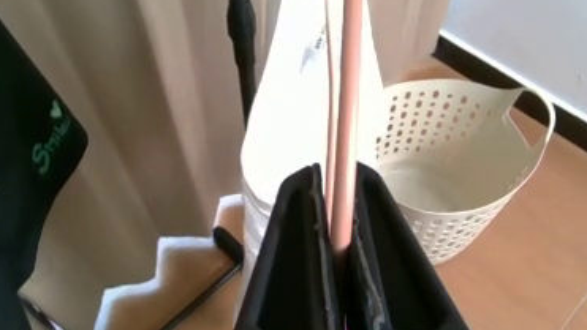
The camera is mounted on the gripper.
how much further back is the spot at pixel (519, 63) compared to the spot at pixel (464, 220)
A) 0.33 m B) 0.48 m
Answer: B) 0.48 m
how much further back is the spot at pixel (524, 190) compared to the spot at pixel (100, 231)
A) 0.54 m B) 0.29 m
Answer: A) 0.54 m
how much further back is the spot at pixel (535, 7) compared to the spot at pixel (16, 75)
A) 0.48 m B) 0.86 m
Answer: B) 0.86 m
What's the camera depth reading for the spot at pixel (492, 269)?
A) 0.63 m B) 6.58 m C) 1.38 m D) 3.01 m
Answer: C) 1.38 m
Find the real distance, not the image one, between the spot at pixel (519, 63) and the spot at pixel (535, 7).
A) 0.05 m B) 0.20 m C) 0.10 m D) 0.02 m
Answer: B) 0.20 m
